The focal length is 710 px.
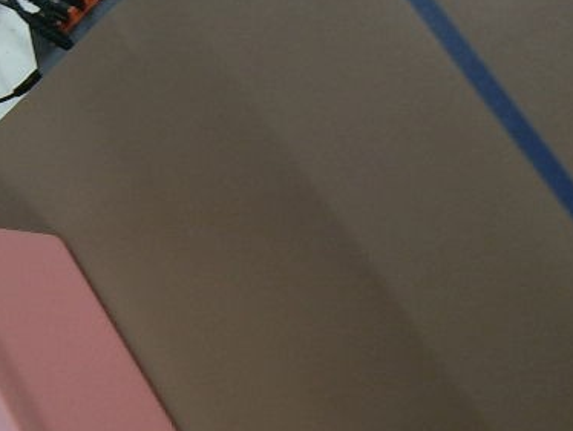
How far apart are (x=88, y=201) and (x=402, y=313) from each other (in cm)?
19.0

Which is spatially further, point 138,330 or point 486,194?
point 138,330

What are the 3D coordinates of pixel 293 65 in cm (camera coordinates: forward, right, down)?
(35.7, 0.3, -7.6)

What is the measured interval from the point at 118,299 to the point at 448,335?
0.18 meters

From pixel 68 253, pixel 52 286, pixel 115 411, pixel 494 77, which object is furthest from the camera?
pixel 68 253

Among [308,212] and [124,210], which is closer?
[308,212]

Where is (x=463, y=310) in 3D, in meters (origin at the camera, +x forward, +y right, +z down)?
(0.319, 0.080, 0.043)

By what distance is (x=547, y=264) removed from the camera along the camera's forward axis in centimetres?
30.4

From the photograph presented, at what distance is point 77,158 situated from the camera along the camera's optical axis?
411 mm

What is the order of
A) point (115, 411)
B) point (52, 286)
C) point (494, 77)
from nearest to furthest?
point (494, 77), point (115, 411), point (52, 286)

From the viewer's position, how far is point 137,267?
39.2cm

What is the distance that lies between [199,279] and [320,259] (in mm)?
69

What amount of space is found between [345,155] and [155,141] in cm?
11.0

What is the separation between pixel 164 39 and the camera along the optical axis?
389 millimetres

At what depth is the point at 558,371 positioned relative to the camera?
11.87 inches

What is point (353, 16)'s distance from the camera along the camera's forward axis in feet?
1.13

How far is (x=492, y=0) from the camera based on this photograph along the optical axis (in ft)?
1.04

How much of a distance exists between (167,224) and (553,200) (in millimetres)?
198

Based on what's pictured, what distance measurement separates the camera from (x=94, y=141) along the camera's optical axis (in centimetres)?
40.7

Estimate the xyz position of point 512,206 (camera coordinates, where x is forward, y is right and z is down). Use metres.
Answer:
(0.311, 0.101, -0.004)

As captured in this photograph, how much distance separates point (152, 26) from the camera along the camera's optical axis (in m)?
0.39

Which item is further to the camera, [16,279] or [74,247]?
[74,247]

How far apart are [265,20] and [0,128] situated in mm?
182
